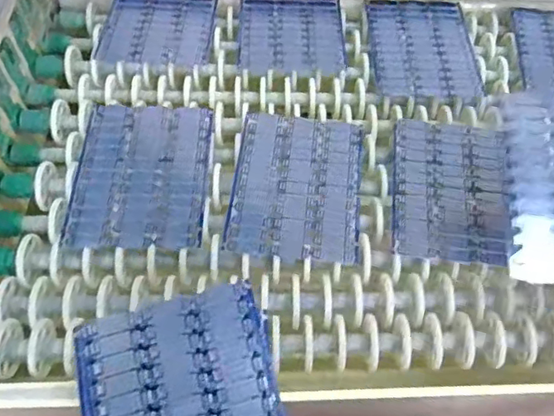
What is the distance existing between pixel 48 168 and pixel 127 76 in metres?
0.117

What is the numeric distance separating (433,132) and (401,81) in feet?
0.224

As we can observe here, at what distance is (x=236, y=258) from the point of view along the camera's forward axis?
17.88 inches

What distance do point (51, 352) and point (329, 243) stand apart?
0.223 m

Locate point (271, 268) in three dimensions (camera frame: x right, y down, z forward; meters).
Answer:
(-0.004, 0.047, 0.452)

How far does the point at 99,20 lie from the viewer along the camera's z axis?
0.609 meters

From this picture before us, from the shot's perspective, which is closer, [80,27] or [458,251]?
[458,251]

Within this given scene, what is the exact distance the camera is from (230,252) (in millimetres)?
455

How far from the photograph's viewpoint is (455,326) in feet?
1.482

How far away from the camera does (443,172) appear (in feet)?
1.628

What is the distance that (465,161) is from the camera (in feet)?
1.645

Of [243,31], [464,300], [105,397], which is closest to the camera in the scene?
[105,397]

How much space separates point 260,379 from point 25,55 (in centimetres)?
39.7

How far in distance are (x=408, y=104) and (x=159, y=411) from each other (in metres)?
0.365

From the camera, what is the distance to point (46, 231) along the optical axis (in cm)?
48.1

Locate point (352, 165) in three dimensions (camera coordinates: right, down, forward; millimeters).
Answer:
(67, -37, 499)

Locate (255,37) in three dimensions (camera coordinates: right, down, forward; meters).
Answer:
(-0.021, -0.173, 0.579)

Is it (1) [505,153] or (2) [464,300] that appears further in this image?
(1) [505,153]

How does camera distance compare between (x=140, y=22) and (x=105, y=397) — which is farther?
(x=140, y=22)

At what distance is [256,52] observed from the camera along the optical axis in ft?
1.874

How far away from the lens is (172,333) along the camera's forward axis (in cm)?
36.1

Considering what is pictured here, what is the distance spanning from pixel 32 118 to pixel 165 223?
0.190 metres

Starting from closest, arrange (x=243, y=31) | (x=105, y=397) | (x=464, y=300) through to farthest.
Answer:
(x=105, y=397)
(x=464, y=300)
(x=243, y=31)
